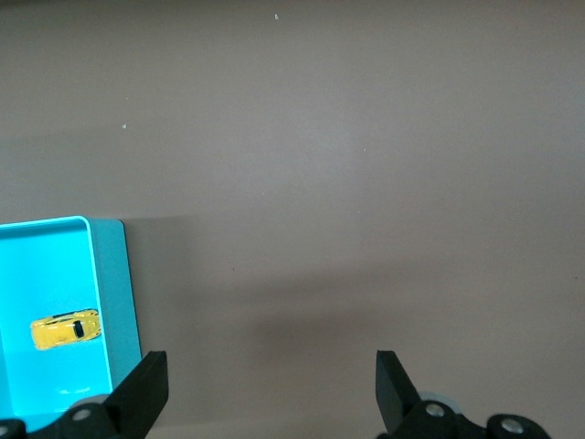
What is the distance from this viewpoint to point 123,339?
50.8 centimetres

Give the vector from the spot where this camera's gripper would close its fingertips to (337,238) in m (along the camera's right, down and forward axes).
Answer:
(0.075, -0.040, 0.378)

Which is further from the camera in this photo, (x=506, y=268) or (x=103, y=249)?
(x=506, y=268)

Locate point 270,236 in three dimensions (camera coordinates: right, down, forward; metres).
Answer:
(-0.039, 0.020, 0.545)

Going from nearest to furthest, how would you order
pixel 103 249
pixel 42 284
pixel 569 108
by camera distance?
pixel 103 249, pixel 569 108, pixel 42 284

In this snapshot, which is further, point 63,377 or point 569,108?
point 63,377

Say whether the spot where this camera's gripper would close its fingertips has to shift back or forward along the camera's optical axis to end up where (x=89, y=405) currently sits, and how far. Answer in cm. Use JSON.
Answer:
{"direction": "back", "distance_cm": 5.5}

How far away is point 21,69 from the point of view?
540 millimetres

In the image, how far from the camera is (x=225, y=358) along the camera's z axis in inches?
22.09

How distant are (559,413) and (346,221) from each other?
1.476ft

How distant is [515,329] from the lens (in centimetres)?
54.4

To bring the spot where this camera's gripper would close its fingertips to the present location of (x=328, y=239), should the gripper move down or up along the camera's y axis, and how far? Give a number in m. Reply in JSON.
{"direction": "up", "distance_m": 0.038}

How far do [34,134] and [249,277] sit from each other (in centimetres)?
40.1

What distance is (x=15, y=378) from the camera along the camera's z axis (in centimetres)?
57.3

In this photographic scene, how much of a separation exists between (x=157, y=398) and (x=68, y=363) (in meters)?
0.554

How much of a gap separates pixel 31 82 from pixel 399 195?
59.0cm

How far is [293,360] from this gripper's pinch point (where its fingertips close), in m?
0.423

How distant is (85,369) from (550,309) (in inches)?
29.16

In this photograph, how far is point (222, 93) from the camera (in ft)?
1.748

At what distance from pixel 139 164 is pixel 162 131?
6.2cm

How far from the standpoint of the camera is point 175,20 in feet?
1.731

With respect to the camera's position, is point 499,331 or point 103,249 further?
point 499,331

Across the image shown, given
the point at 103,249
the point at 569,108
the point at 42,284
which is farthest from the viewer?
the point at 42,284

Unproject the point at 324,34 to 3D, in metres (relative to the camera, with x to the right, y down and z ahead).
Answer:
(0.043, -0.280, 0.522)

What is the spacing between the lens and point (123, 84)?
0.536 metres

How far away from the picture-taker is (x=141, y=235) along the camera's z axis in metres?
0.552

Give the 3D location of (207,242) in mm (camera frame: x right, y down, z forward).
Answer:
(-137, 30, 549)
